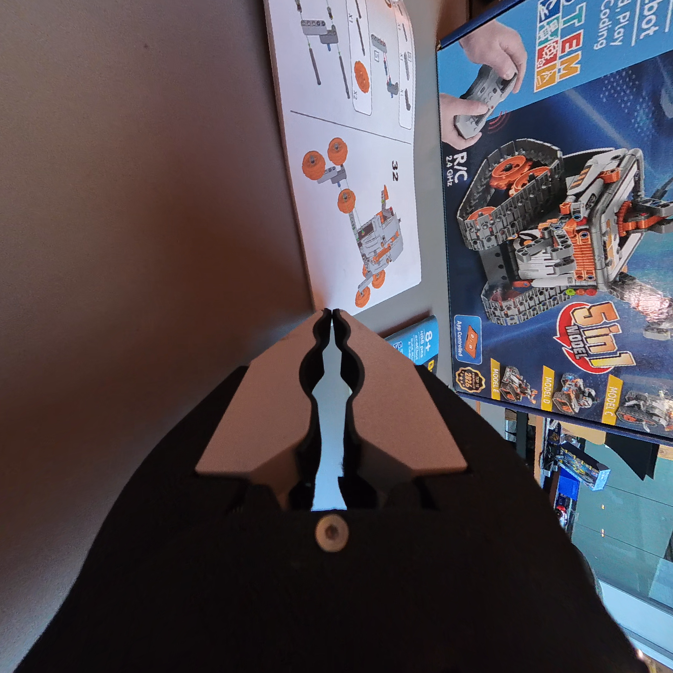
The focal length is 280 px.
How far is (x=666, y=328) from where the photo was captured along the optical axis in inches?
7.65

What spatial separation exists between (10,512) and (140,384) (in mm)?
42

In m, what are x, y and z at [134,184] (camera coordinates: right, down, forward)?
(-0.064, -0.048, 0.089)

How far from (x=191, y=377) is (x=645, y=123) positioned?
28.6cm

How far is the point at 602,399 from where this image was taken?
0.765 ft

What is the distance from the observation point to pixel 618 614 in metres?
4.38

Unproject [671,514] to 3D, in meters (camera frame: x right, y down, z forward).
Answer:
(4.109, 2.181, 3.468)

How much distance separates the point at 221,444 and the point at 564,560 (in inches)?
2.86

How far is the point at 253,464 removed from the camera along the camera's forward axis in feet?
0.21

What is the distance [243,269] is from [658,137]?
25.2cm

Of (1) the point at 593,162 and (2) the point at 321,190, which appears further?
(1) the point at 593,162

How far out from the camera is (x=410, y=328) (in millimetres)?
224

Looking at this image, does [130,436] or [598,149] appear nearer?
[130,436]

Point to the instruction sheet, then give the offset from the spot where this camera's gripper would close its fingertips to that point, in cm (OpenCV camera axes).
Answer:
(379, 225), offset (3.0, -6.0, 3.4)

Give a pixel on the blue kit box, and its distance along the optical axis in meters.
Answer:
[561,218], 0.209 meters

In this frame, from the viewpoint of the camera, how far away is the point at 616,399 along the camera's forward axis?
0.744 feet

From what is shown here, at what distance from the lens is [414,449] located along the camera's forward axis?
6.9 centimetres

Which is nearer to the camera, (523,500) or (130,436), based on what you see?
(523,500)

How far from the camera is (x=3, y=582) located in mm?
76
